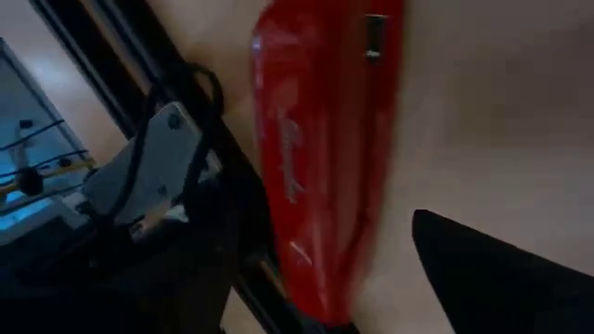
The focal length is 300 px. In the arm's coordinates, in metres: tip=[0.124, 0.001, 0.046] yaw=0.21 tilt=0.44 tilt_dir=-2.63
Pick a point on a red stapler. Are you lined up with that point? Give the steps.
Red stapler: pixel (320, 158)
Going straight down, the gripper lands at: (367, 156)
Offset right in the picture ~ -0.007 m
Offset up in the picture ~ 0.020 m
Picture right, in the arm's axes = (cos(yaw), sin(yaw)) = (cos(0.21), sin(0.21)) = (0.978, 0.208)
Picture up, in the arm's axes = (-sin(yaw), cos(yaw)) = (-0.208, 0.978)
Move = offset right * picture right + offset up * picture up = -0.007 * (0.978, 0.208) + 0.020 * (-0.208, 0.978) = (-0.011, 0.018) m
Goal = tip + move = (0.124, 0.001) + (-0.011, 0.018) = (0.113, 0.019) m
Distance to move = sqrt((-0.011)**2 + 0.018**2) = 0.021 m
Lined up (within 0.02 m)? 0.021 >= 0.02, so no
